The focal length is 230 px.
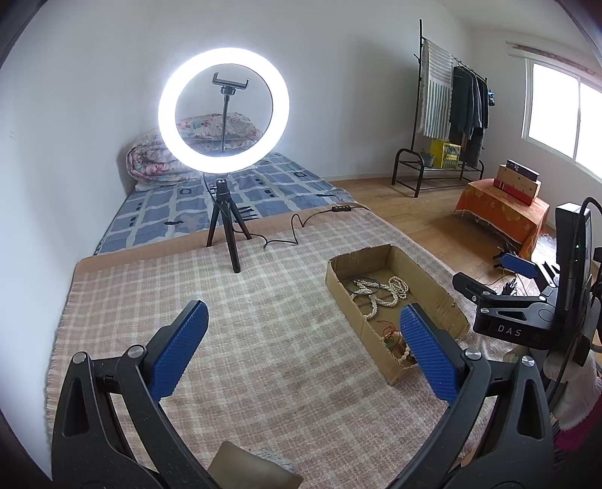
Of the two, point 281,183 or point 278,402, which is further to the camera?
point 281,183

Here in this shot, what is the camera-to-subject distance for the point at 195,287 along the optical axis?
0.444 meters

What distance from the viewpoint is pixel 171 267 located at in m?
0.491

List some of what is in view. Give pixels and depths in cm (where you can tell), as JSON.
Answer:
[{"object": "shallow cardboard box", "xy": [432, 290], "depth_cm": 38.9}, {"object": "white pearl necklace", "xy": [384, 293]}, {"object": "tripod", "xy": [225, 113], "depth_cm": 38.4}]

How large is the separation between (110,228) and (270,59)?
1510 mm

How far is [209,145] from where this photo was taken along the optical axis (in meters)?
1.054

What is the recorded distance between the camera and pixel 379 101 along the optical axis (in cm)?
181.7

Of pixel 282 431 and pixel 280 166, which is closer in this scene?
pixel 282 431

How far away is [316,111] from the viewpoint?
167.5cm

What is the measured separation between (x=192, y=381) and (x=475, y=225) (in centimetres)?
195.1

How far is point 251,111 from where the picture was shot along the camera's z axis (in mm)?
1492

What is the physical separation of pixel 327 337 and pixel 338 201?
2.027 feet

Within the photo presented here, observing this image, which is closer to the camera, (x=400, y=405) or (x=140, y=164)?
(x=400, y=405)

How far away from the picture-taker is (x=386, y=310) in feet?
1.331

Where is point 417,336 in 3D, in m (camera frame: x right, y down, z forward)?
(0.053, 0.046, 0.091)

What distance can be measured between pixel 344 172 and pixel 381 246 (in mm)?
1732

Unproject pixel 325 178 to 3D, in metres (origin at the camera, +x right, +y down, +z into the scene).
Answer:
(0.206, -0.526, 2.025)

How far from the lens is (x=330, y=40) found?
4.478ft
